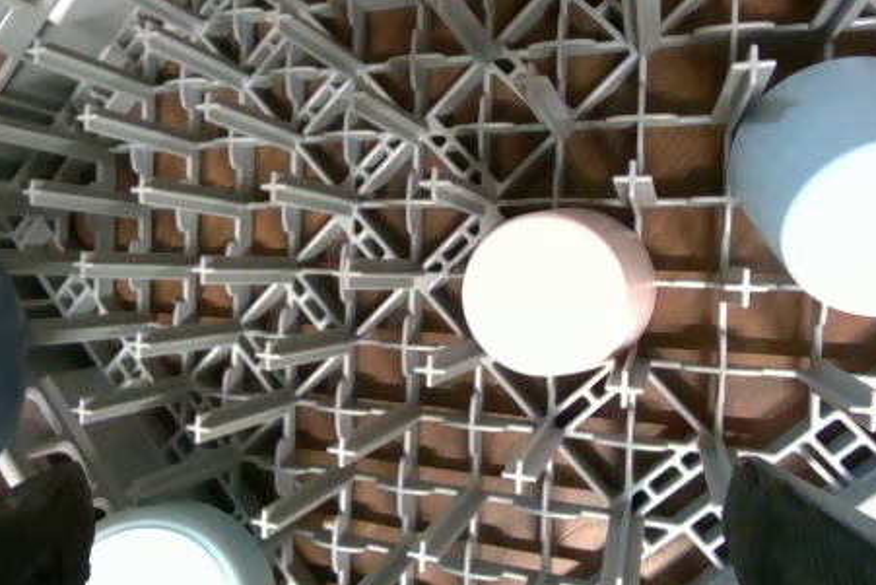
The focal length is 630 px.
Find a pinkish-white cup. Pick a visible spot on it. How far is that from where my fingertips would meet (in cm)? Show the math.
Where the fingertips would meet: at (412, 514), depth ≈ 9.5 cm
Pinkish-white cup: at (560, 288), depth ≈ 22.0 cm
Forward = object depth - fingertip depth = 22.0 - 9.5 = 12.5 cm
Right of the fingertips ≈ 5.1 cm
Down from the fingertips ≈ -3.3 cm
Total distance = √(forward² + right² + down²) = √(12.5² + 5.1² + (-3.3)²) = 13.9 cm
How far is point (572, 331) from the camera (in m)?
0.220
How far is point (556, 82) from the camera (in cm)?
31.3
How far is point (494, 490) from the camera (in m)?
0.327
